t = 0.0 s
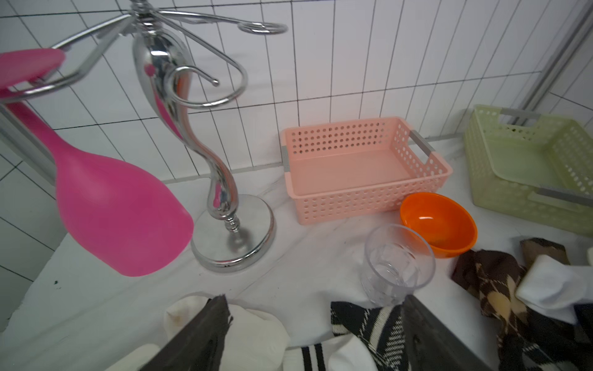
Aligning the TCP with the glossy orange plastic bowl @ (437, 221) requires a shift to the right.
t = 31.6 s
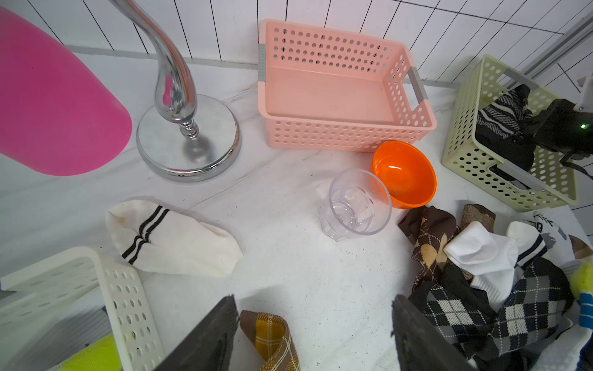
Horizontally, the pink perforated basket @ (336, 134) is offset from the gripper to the right.
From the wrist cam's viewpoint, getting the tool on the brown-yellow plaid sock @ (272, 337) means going down.
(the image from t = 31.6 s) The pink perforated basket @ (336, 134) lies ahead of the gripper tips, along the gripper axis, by 27 cm.
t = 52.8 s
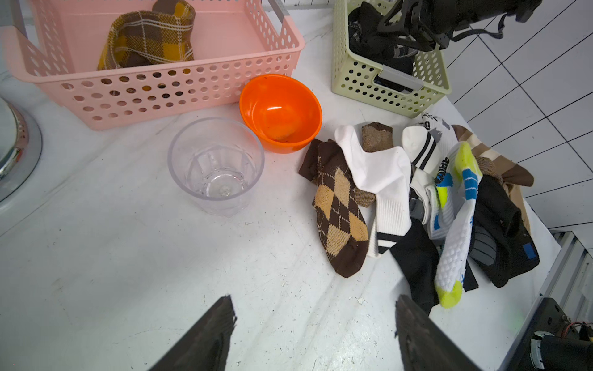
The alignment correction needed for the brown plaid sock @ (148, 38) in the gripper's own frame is 19 cm to the left and 12 cm up.
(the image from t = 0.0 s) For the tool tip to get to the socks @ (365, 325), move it 7 cm to the right, 16 cm down and 9 cm forward.
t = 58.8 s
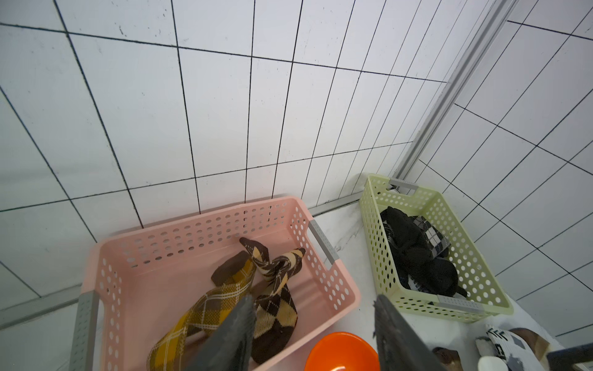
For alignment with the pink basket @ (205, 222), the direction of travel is left.
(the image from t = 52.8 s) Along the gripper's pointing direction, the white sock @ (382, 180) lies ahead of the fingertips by 20 cm.
